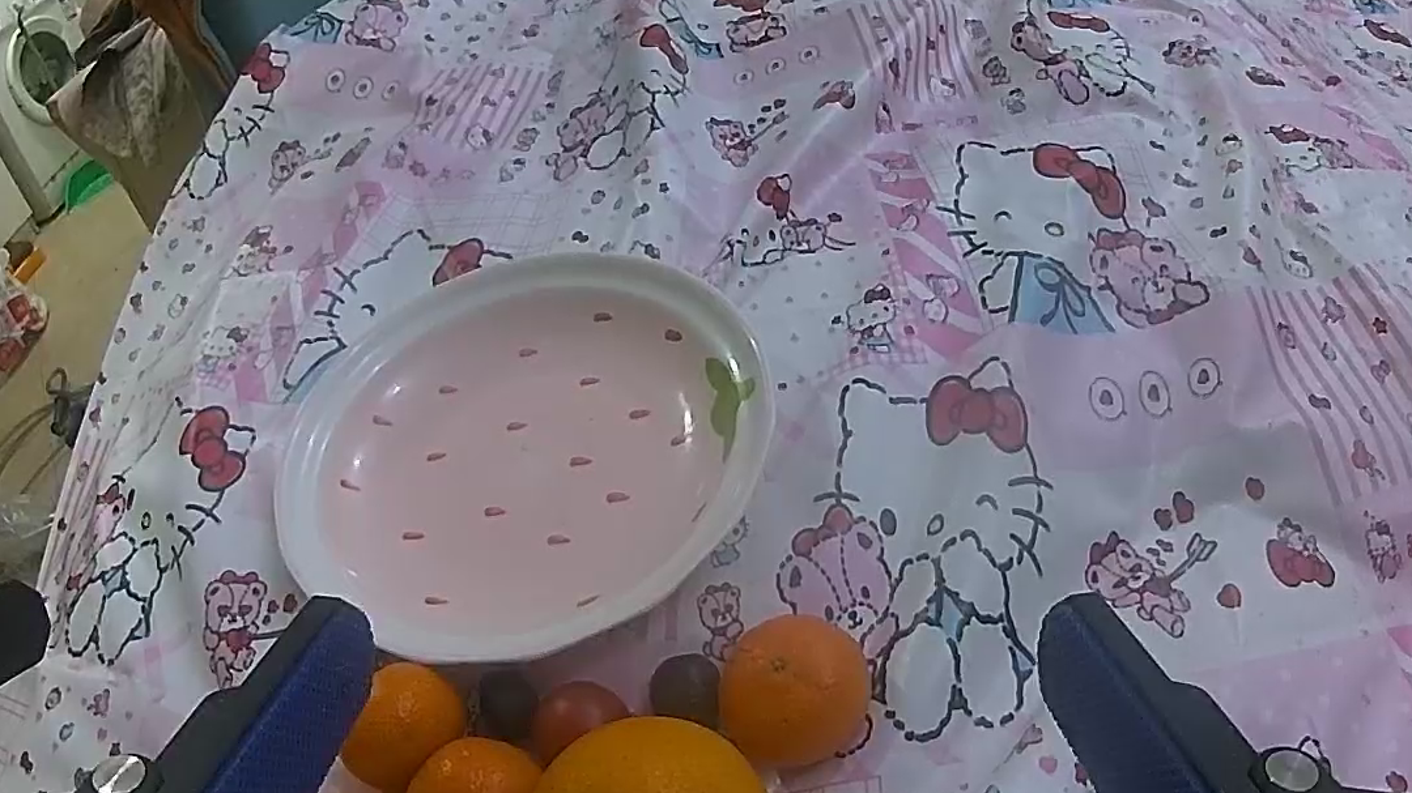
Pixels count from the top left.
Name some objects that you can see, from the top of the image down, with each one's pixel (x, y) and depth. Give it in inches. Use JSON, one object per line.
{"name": "pink plate", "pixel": [531, 456], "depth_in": 12.5}
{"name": "dark purple grape", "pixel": [685, 686], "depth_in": 9.0}
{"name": "orange fruit", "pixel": [794, 689], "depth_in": 8.0}
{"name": "dark purple grape", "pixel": [505, 703], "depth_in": 9.0}
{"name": "red cherry tomato", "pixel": [573, 710], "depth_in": 8.6}

